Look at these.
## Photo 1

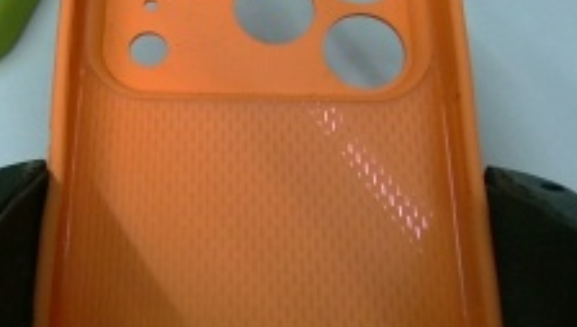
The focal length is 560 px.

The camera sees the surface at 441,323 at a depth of 8.9 cm.
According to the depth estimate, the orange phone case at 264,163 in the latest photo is 9.2 cm from the camera.
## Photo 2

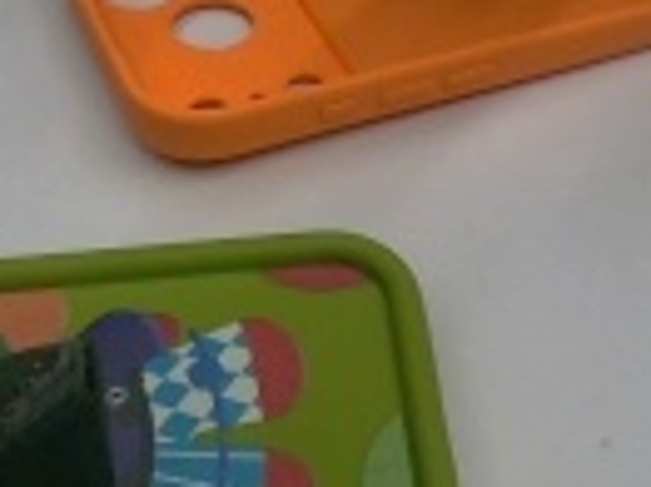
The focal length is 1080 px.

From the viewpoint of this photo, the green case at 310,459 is 15.9 cm away.
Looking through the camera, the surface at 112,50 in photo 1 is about 9.4 cm away.
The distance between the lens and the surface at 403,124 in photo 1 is 9.6 cm.
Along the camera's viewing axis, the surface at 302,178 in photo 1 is 9.2 cm out.
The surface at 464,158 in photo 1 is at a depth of 9.2 cm.
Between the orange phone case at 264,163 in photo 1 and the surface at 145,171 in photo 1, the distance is 1.9 cm.
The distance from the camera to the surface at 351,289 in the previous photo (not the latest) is 8.8 cm.
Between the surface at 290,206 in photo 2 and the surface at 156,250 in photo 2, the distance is 3.2 cm.
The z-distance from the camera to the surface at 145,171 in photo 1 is 8.9 cm.
